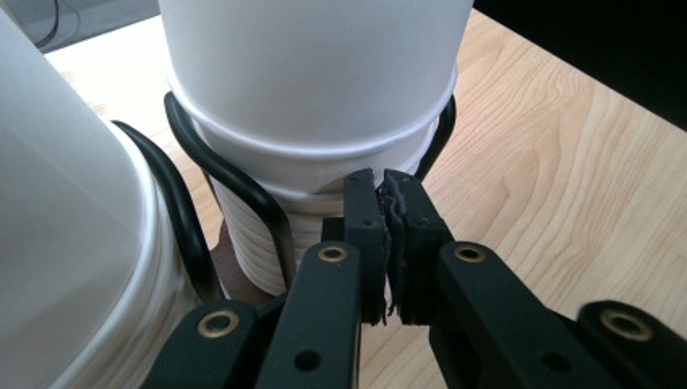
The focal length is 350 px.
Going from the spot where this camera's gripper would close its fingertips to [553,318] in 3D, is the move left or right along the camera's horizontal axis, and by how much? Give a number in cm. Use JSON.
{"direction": "right", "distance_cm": 2.3}

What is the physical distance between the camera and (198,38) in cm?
6.8

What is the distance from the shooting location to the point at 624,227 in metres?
0.268

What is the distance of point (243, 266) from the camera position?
19.6cm

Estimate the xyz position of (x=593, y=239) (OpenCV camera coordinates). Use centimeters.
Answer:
(18.6, 3.3, 25.9)

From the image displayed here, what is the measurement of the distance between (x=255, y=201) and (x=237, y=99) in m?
0.027

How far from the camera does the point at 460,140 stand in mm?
299

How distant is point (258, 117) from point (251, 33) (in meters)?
0.017

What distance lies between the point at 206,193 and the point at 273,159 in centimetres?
17.7

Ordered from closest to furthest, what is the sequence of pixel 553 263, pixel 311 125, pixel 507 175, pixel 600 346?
pixel 600 346 < pixel 311 125 < pixel 553 263 < pixel 507 175

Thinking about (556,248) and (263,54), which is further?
(556,248)

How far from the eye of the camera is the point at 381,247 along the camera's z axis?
7.8cm

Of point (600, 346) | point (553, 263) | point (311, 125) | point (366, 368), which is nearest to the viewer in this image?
point (600, 346)

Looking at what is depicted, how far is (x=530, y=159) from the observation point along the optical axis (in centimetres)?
29.5

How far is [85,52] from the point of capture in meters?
0.304

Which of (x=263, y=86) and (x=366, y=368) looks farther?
(x=366, y=368)

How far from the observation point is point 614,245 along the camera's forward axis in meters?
0.258

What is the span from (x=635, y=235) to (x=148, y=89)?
1.318 ft

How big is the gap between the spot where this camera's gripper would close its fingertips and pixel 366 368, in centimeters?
12.1

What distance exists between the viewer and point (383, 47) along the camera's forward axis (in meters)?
0.077

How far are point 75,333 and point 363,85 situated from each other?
2.96 inches

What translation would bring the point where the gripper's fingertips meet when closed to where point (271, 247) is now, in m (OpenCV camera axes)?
(-0.038, 0.013, 0.026)

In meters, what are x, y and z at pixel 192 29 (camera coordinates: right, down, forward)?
(-0.030, -0.032, 0.068)

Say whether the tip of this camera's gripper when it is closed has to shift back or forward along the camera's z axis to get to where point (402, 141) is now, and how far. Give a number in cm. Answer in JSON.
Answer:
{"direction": "back", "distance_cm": 2.3}

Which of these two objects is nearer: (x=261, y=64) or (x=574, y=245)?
(x=261, y=64)

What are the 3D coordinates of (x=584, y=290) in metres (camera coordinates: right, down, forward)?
(0.162, 0.065, 0.236)

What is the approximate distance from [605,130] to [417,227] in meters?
0.344
